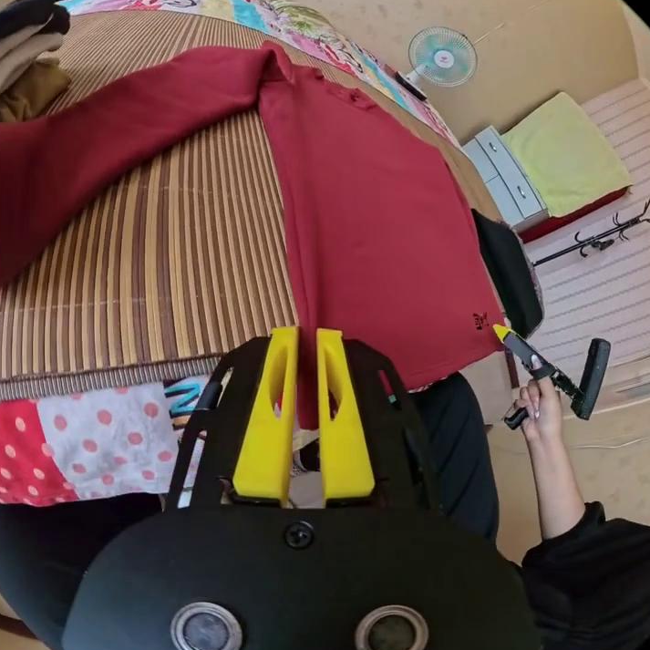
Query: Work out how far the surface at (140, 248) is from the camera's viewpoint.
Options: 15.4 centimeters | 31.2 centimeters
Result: 15.4 centimeters
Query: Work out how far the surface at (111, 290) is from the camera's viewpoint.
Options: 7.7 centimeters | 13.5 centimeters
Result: 13.5 centimeters
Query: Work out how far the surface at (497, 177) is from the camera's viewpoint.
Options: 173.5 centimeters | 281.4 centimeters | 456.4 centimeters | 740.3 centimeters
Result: 173.5 centimeters
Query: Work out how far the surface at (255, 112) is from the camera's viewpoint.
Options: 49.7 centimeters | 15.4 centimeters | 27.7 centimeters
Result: 27.7 centimeters
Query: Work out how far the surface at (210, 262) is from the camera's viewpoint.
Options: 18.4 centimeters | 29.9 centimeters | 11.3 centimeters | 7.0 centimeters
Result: 18.4 centimeters
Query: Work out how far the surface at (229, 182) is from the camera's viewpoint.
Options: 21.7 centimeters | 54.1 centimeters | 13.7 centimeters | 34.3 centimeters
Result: 21.7 centimeters
